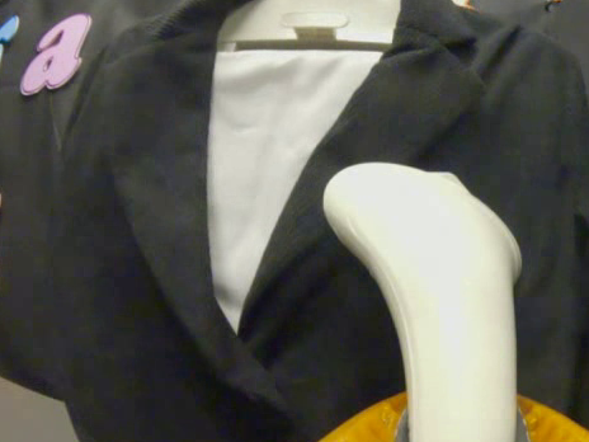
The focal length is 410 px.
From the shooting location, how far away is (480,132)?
0.221m

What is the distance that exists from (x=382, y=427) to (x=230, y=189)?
0.621ft

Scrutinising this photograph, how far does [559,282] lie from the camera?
20.3cm

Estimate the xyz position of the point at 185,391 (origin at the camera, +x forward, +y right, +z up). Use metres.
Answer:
(0.241, -0.083, -0.120)

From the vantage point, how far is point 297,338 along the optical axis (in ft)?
0.754

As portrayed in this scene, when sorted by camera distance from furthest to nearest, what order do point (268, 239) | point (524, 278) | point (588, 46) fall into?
point (588, 46), point (268, 239), point (524, 278)

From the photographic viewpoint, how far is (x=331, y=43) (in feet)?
0.869

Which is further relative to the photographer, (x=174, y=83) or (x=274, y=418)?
(x=174, y=83)

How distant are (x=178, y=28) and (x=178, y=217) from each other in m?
0.159

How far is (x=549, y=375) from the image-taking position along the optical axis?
194 mm

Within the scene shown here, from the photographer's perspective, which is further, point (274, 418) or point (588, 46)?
point (588, 46)

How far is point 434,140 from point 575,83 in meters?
0.137

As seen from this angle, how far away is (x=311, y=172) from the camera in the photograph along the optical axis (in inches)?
9.01

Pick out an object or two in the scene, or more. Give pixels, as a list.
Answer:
- white hanger (320, 4)
- cream-white garment steamer (441, 315)
- black jacket (155, 277)

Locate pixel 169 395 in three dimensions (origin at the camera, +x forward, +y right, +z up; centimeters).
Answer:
(24.3, -9.7, -12.5)

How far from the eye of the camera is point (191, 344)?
236 mm

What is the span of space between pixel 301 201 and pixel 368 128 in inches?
2.31

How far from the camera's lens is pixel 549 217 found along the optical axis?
0.686ft
